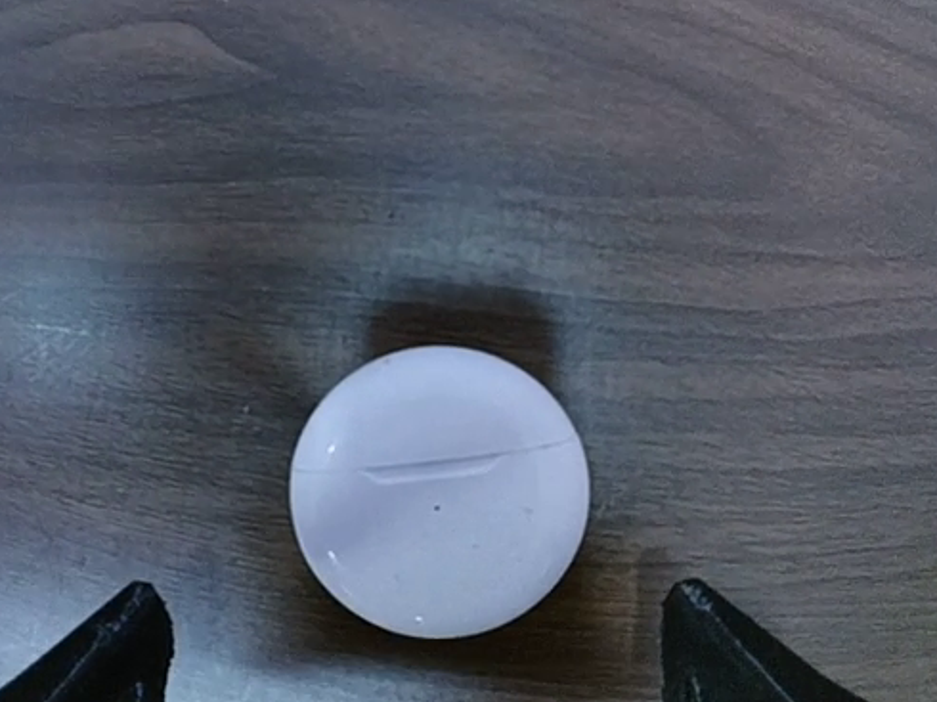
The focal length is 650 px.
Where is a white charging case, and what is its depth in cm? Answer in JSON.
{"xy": [440, 486], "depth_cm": 9.5}
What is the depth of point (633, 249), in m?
0.119
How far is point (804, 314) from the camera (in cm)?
11.4
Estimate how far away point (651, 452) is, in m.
0.113
